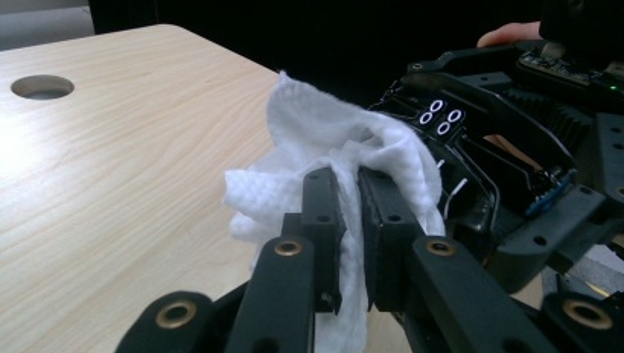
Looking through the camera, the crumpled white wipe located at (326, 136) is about 10.5 cm away.
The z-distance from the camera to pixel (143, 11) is 113.0 cm.
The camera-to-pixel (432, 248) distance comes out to 6.6 cm.
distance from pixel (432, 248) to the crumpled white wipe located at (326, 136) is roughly 5.1 cm
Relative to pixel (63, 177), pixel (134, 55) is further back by 16.6 cm.
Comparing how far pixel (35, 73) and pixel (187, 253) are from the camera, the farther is pixel (35, 73).
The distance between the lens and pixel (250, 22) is 94.4 cm.
